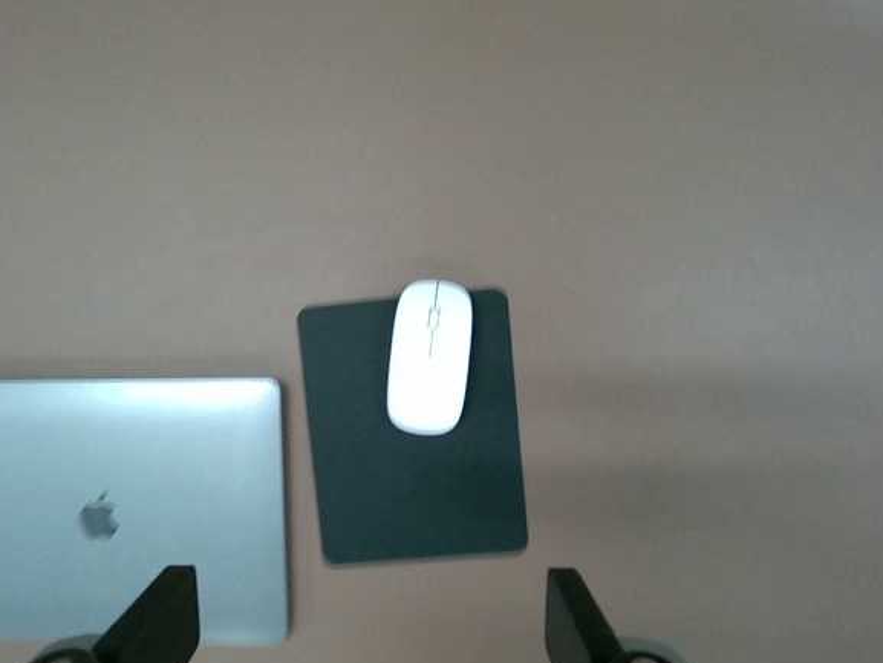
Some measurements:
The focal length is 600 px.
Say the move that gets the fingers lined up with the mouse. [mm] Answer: right by 26, up by 52
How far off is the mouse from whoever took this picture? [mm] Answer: 429
